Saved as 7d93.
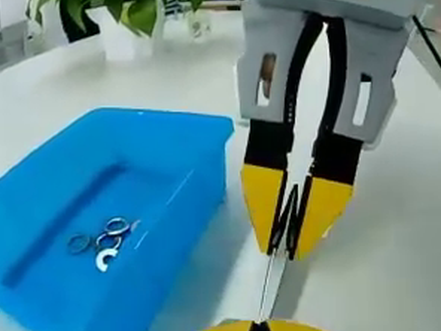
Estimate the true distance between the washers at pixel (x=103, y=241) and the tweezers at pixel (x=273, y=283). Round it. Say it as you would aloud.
Eleven centimetres.
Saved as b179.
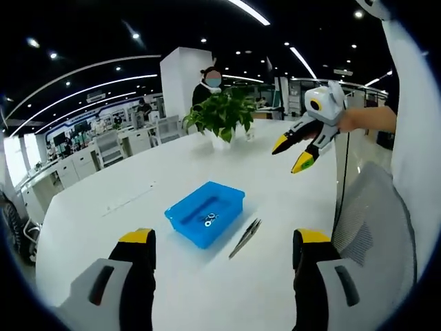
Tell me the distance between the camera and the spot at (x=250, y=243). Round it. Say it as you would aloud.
Twenty-seven centimetres.
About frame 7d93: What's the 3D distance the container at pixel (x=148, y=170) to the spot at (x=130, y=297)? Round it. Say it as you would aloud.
Fourteen centimetres.
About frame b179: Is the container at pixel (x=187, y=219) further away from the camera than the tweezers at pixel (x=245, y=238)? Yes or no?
Yes.
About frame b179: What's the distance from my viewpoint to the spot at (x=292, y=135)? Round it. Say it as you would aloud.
Twenty-eight centimetres.
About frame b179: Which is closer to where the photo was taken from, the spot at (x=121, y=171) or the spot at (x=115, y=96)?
The spot at (x=121, y=171).
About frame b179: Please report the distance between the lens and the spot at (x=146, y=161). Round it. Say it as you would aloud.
Eighty centimetres.
